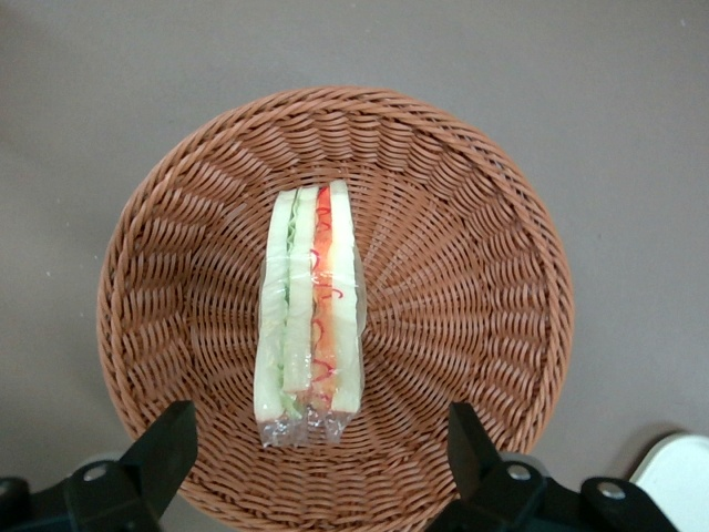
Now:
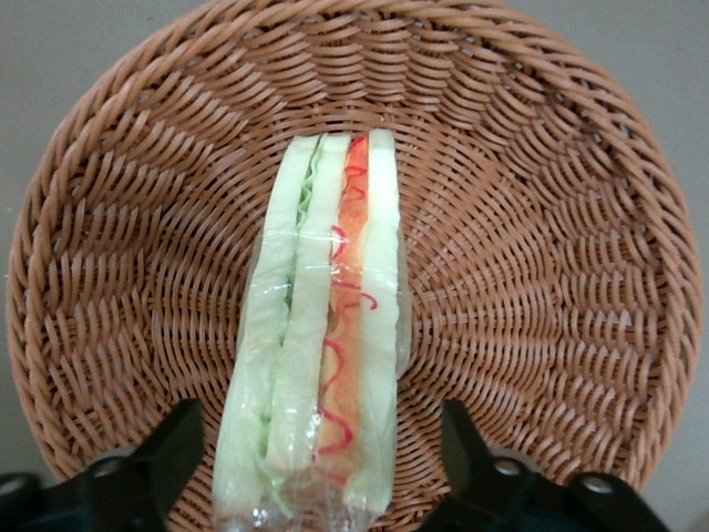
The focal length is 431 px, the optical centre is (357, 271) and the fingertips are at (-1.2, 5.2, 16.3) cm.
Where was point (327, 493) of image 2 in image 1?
[321, 405]
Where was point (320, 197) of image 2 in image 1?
[301, 232]
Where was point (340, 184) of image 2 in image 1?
[313, 221]
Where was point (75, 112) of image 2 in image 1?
[136, 195]
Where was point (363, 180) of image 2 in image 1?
[328, 216]
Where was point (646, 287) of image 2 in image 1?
[533, 265]
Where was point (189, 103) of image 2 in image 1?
[207, 179]
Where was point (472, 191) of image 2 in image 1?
[409, 213]
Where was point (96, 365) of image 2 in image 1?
[157, 368]
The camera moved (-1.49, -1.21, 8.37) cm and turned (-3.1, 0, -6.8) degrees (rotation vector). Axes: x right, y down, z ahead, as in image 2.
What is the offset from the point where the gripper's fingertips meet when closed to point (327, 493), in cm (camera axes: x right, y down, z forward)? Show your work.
In image 1: (321, 405)
Lens distortion: small
Corrected for the turn = (321, 405) rotated by (3.1, 0, 6.8) degrees = (308, 375)
Disparity in y = 375 - 493 = -118 px
Pixels from centre = 375 - 271 = 104 px
Depth = (focal length * move down - pixels from centre * move ahead) / disparity = (431 * (-1.21) - 104 * 8.37) / (-118) = (-521.51 - 870.48) / (-118) = -1391.99 / (-118) = 11.8 cm
Right of the camera = (x - centre x) * depth / focal length = (327 - 357) * 11.8 / 431 = -0.8 cm
Down from the camera = (y - centre y) * depth / focal length = (493 - 271) * 11.8 / 431 = 6.1 cm
From the fingertips = (right, down, depth) - fingertips = (-0.8, 6.1, 11.8) - (-1.2, 5.2, 16.3) = (0.4, 0.9, -4.5) cm
Between the fingers? maybe
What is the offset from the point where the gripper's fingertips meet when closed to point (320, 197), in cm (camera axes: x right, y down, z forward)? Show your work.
In image 1: (301, 232)
Lens distortion: small
Corrected for the turn = (301, 232) rotated by (3.1, 0, 6.8) degrees = (307, 202)
Disparity in x = 307 - 320 = -13 px
Pixels from centre = 307 - 357 = -50 px
Depth = (focal length * move right - pixels from centre * move ahead) / disparity = (431 * (-1.49) - (-50) * 8.37) / (-13) = (-642.19 - (-418.5)) / (-13) = -223.69 / (-13) = 17.2 cm
Right of the camera = (x - centre x) * depth / focal length = (320 - 357) * 17.2 / 431 = -1.5 cm
Down from the camera = (y - centre y) * depth / focal length = (197 - 271) * 17.2 / 431 = -3.0 cm
From the fingertips = (right, down, depth) - fingertips = (-1.5, -3.0, 17.2) - (-1.2, 5.2, 16.3) = (-0.3, -8.2, 0.9) cm
Between the fingers? no
